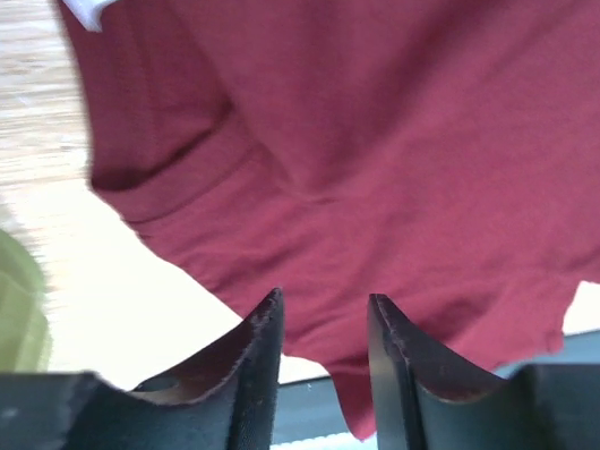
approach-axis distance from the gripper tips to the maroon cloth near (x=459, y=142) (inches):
3.4
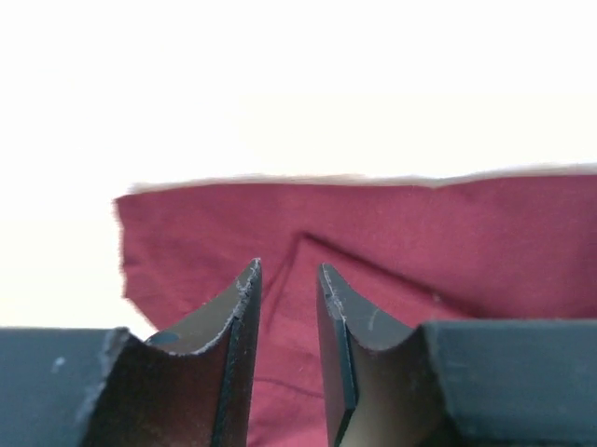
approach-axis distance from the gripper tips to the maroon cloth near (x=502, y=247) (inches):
1.6
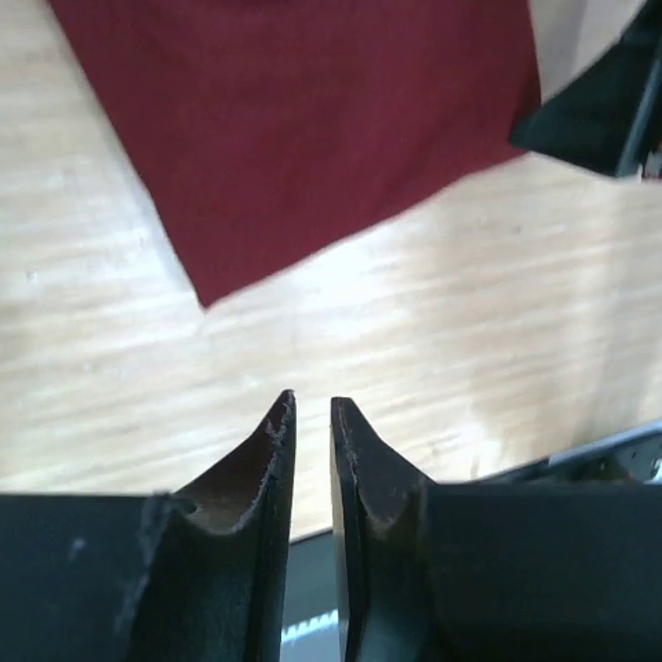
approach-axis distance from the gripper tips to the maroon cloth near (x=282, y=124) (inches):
7.4
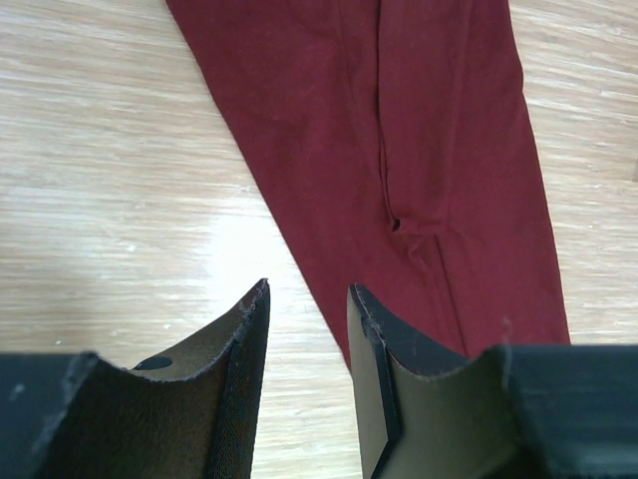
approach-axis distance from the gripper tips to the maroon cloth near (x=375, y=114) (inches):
7.6
